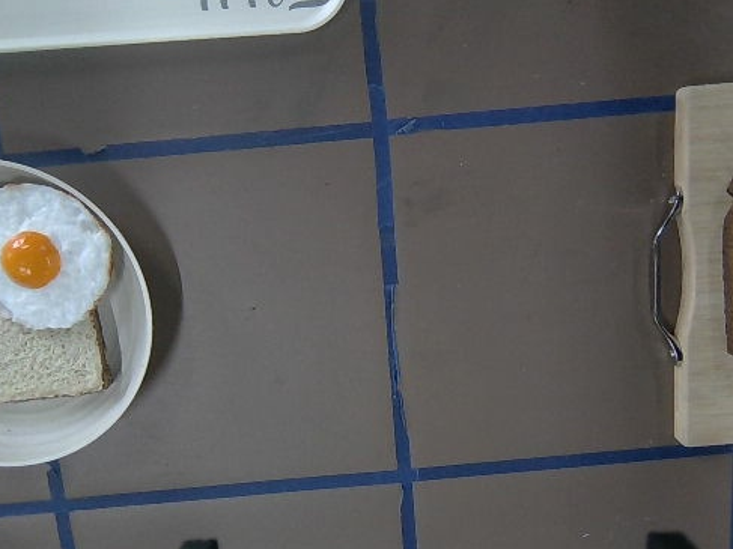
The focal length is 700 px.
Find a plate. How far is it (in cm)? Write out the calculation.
Pixel: (36, 430)
Edge pixels: (21, 166), (21, 465)
Size in pixels = 465 - 166 = 299 px
Real size ~ 19.5 cm
Distance = focal length * real size / size in pixels = 700 * 19.5 / 299 = 45.7 cm
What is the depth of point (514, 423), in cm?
48.7
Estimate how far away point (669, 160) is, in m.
0.453
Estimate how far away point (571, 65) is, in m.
0.440
